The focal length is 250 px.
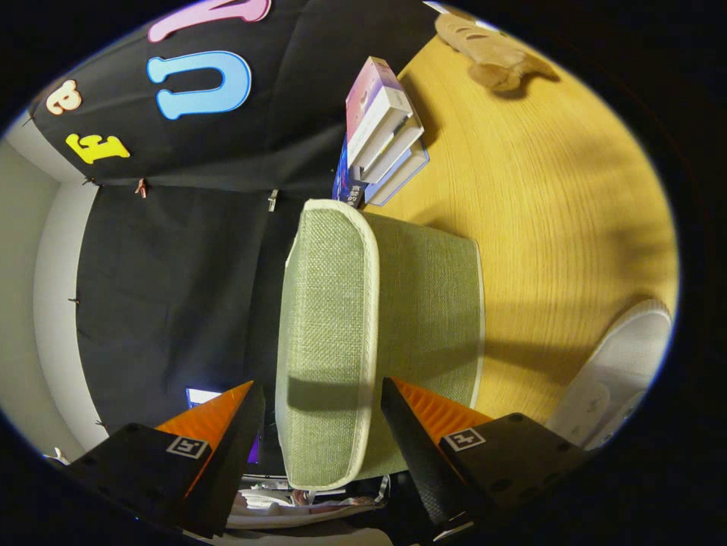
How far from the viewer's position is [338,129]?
2.248ft

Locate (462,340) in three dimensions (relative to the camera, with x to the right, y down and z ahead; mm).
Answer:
(87, 64, 195)

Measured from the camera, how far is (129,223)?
2.728 feet

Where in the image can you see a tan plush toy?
(491, 50)

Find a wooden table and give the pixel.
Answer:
(550, 212)

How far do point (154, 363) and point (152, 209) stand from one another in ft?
2.933

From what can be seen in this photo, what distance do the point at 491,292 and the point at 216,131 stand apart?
929 millimetres

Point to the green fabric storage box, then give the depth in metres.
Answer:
(429, 319), 0.184 metres

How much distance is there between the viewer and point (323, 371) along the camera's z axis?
126 millimetres

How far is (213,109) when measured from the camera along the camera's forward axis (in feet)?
1.599

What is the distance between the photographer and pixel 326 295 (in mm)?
136

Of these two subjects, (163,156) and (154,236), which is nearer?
(163,156)

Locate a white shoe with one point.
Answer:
(619, 371)

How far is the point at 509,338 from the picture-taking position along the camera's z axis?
18.3 centimetres

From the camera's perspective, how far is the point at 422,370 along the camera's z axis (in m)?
0.174

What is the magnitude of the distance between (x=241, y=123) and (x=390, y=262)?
801 mm

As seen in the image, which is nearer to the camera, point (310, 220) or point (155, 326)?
point (310, 220)

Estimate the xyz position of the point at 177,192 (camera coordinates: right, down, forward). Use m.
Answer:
(-0.885, -0.472, 0.909)

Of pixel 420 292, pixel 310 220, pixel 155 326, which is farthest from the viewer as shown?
pixel 155 326

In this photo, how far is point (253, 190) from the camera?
993mm

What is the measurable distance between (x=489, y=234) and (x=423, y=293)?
0.344ft
